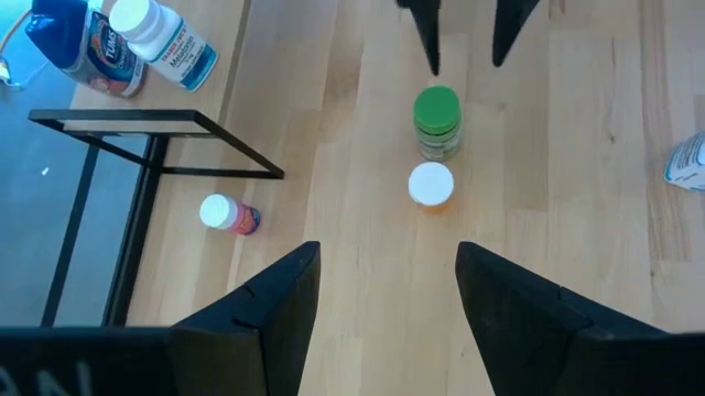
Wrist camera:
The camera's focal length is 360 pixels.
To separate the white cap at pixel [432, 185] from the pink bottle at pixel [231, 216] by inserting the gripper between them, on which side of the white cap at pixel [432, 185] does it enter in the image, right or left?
left
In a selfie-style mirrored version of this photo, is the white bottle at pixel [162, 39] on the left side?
no
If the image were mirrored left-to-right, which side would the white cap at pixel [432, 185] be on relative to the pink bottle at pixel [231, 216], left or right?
left
